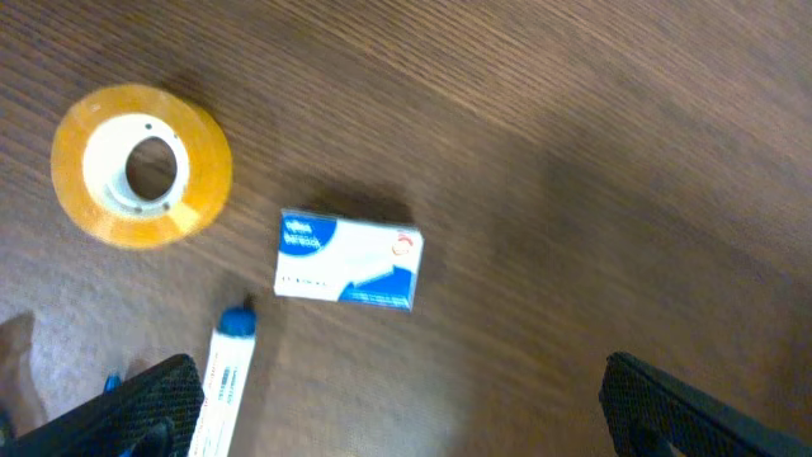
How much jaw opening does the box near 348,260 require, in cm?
~3.0 cm
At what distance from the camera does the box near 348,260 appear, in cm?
~15.3 cm
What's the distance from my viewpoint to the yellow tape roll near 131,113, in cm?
~13.9 cm
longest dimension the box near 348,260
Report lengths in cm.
~5.2 cm
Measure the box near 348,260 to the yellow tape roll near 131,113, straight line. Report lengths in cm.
~8.9 cm
